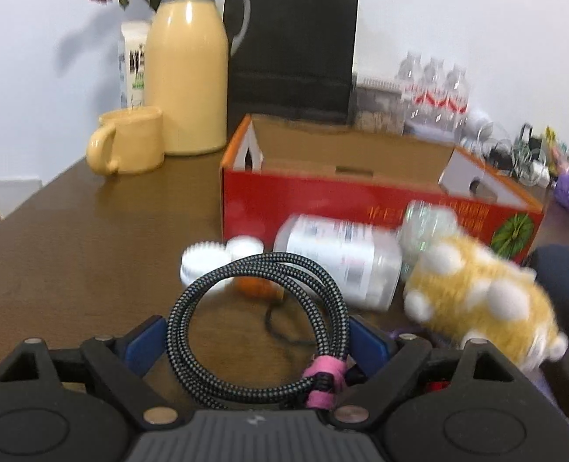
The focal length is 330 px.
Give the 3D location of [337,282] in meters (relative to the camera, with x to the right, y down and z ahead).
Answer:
(0.033, 0.032, 0.199)

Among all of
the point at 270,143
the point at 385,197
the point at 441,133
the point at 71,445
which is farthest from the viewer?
the point at 441,133

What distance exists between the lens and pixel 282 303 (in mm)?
224

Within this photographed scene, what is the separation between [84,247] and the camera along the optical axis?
25.7cm

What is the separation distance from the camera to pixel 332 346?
0.428 feet

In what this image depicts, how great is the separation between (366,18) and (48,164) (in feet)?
2.98

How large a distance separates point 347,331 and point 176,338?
7.3 centimetres

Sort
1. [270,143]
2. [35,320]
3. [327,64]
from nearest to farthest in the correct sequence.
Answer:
[35,320]
[270,143]
[327,64]

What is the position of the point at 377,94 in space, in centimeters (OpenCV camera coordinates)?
(18.1, -26.0, 56.9)

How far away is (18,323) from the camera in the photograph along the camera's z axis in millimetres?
168

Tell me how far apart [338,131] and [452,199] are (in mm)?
236

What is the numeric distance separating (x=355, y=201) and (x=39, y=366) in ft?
0.77

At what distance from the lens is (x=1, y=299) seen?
182 millimetres

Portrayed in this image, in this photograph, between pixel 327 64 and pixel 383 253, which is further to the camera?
pixel 327 64

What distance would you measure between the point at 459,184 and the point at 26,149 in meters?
1.05

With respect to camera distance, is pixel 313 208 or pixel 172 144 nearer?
pixel 313 208

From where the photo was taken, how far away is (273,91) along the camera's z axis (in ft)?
1.93

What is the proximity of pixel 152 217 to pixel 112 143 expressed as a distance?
6.16 inches

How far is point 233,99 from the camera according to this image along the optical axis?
59.3 centimetres

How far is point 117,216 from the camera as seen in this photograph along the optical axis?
0.31 meters

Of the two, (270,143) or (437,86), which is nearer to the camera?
(270,143)

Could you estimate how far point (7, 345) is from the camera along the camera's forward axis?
0.492 ft

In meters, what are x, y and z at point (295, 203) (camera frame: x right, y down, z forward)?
(0.009, -0.022, 0.256)
